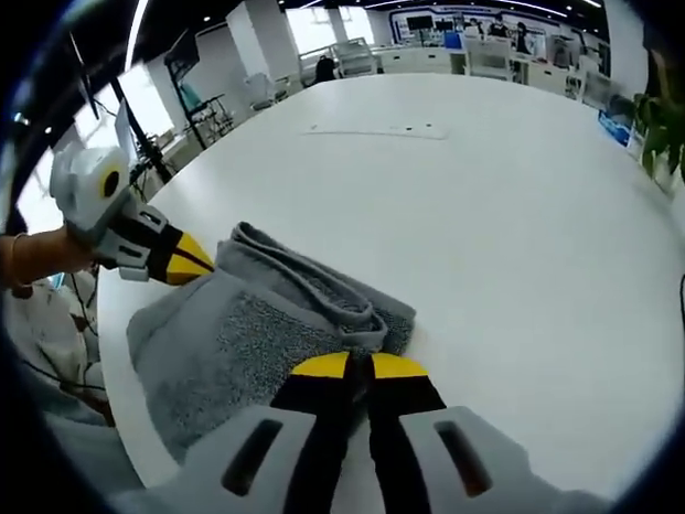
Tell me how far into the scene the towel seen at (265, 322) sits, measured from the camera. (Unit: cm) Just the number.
13.1
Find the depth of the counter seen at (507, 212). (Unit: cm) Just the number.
16.9
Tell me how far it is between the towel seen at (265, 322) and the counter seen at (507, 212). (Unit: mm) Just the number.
214
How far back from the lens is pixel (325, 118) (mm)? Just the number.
439
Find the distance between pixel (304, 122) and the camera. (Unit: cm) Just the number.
46.0
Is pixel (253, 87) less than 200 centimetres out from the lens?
no
